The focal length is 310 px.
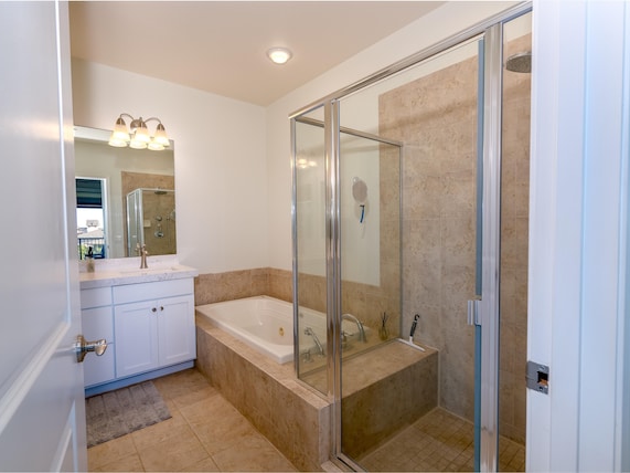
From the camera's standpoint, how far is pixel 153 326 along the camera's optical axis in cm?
246

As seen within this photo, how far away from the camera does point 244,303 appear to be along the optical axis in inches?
125

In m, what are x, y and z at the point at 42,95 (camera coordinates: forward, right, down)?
(0.56, -0.48, -0.25)

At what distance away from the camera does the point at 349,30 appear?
2.09 m

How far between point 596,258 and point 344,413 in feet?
4.85

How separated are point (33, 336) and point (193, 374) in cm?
250

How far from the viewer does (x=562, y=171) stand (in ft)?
1.74

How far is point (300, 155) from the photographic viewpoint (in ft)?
6.49

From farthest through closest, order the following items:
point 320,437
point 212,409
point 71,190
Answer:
point 212,409, point 320,437, point 71,190

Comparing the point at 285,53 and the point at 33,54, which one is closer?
the point at 33,54

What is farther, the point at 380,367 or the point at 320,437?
the point at 380,367

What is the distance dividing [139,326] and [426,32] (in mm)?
2868

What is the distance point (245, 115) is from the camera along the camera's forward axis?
3315mm

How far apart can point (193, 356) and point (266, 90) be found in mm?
2521

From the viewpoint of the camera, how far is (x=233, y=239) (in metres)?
3.29

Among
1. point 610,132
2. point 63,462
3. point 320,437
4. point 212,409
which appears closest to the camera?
point 610,132

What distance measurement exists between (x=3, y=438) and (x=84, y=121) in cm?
284

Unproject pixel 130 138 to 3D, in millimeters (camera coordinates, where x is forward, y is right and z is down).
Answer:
(2655, -1552, -824)

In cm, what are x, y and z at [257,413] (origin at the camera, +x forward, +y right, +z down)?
(192, -35, 109)

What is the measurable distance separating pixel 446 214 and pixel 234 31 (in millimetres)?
1834

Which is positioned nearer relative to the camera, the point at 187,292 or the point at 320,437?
the point at 320,437

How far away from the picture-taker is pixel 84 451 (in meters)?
0.82

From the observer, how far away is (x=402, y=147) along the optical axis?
1983mm
